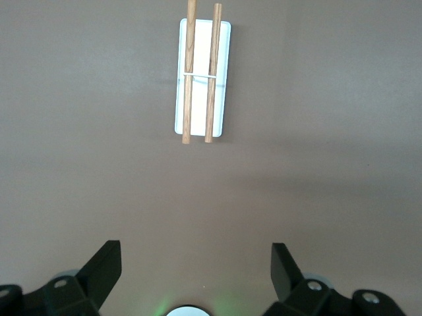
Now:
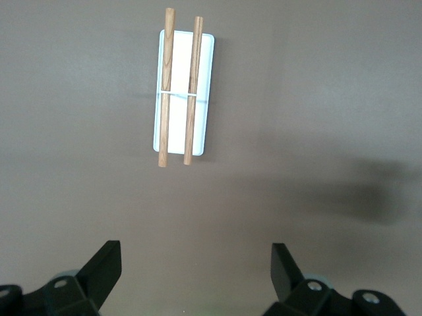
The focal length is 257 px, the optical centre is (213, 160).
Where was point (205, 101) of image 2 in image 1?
[223, 85]
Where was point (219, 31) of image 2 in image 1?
[236, 18]
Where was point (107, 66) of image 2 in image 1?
[132, 54]
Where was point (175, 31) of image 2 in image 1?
[196, 19]
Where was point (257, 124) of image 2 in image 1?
[272, 106]
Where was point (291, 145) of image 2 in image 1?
[305, 126]
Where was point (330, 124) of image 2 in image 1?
[343, 104]
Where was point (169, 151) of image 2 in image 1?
[191, 131]
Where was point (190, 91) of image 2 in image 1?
[210, 74]
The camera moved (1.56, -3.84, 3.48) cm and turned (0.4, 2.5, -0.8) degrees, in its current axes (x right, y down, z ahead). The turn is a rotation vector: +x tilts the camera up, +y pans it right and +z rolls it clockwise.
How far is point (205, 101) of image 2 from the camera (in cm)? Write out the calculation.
Same point in image 1: (223, 85)
Lens distortion: small
With the camera's turn undone = (223, 85) rotated by (-0.4, -2.5, 0.8) degrees = (213, 87)
Disparity in y = 87 − 101 = -14 px
Pixels from centre = 87 − 160 = -73 px
Depth = (focal length × move down − pixels from centre × move ahead) ÷ disparity = (257 × (-3.84) − (-73) × 3.48) ÷ (-14) = (-986.88 − (-254.04)) ÷ (-14) = -732.84 ÷ (-14) = 52.3 cm
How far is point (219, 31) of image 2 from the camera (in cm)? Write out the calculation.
Same point in image 1: (236, 18)
Lens distortion: small
With the camera's turn undone = (236, 18) rotated by (-0.4, -2.5, 0.8) degrees = (227, 21)
Disparity in y = 21 − 31 = -10 px
Pixels from centre = 21 − 160 = -139 px
Depth = (focal length × move down − pixels from centre × move ahead) ÷ disparity = (257 × (-3.84) − (-139) × 3.48) ÷ (-10) = (-986.88 − (-483.72)) ÷ (-10) = -503.16 ÷ (-10) = 50.3 cm
